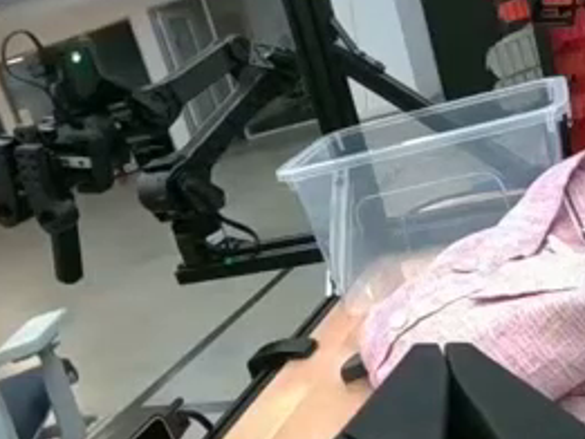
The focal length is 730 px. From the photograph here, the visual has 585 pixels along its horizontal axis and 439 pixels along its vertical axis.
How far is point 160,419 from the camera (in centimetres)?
48.7

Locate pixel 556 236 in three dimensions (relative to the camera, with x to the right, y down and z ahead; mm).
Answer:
(173, 11, 454)

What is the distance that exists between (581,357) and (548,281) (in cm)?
4.6

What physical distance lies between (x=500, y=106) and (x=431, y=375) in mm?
695

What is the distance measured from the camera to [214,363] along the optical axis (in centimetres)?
351.3

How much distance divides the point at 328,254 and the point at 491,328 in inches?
12.78

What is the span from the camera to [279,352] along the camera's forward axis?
25.72 inches

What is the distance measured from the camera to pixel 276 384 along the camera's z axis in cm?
59.9

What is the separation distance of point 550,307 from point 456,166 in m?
0.258

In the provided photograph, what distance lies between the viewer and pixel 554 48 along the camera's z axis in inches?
122.22

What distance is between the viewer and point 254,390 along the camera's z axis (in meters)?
0.604

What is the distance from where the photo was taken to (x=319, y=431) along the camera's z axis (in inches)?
19.70

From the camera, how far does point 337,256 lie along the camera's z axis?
67.8 centimetres

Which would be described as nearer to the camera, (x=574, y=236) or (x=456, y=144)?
(x=574, y=236)

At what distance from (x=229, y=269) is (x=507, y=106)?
0.437m

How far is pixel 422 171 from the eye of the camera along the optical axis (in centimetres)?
60.5

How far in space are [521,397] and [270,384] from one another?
539mm

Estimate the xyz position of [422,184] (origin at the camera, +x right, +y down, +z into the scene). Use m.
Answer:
(0.113, -0.029, 0.611)

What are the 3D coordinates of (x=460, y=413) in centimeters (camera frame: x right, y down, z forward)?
(2.0, 2.3, 8.3)
